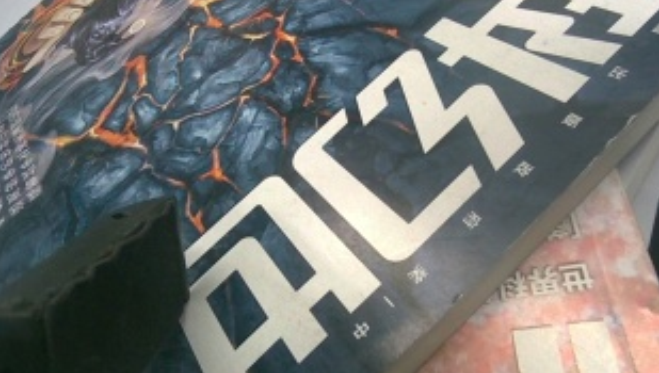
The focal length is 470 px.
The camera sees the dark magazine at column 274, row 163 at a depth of 108 millimetres.
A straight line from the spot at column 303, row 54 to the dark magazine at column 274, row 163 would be 35 millimetres long.
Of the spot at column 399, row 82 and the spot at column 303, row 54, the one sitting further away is the spot at column 303, row 54.
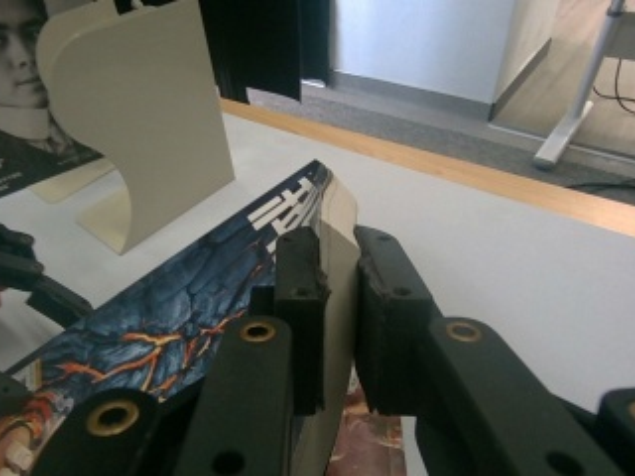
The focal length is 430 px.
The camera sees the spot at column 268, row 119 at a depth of 547 millimetres.
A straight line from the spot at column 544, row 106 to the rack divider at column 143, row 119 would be 1912 millimetres long.
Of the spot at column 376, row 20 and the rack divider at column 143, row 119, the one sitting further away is the spot at column 376, row 20.
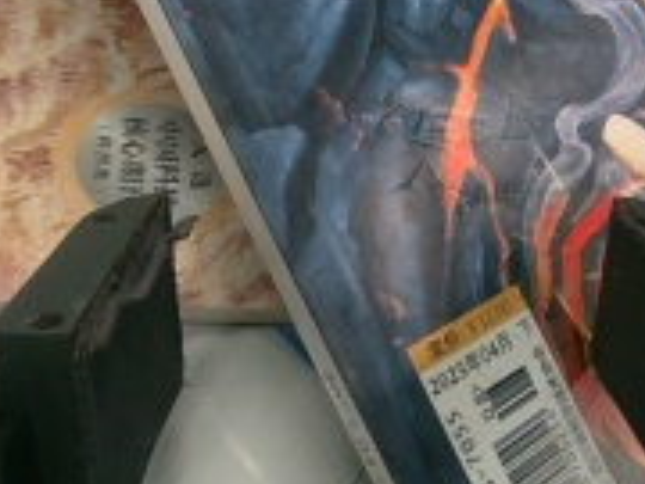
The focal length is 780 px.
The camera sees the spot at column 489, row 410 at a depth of 100 millimetres.
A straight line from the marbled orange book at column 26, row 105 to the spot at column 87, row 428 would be 77 millimetres long.
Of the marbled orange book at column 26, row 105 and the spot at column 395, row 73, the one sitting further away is the marbled orange book at column 26, row 105.
